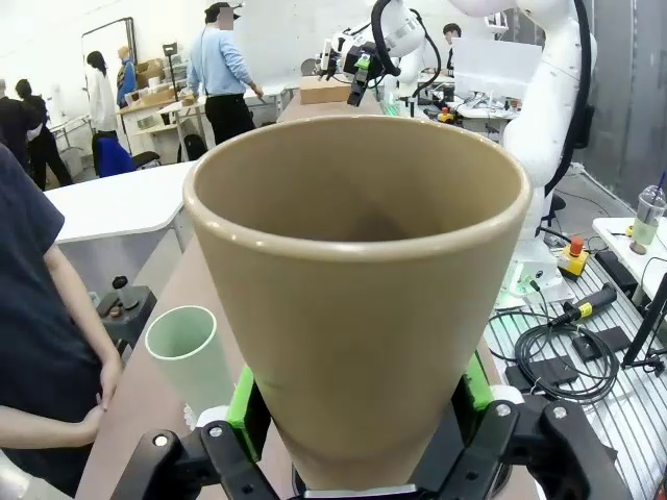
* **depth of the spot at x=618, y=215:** 2510 millimeters
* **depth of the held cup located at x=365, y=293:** 61 millimeters
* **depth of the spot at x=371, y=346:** 69 millimeters
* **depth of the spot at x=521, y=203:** 66 millimeters
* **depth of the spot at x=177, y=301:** 697 millimeters
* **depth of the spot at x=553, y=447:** 80 millimeters
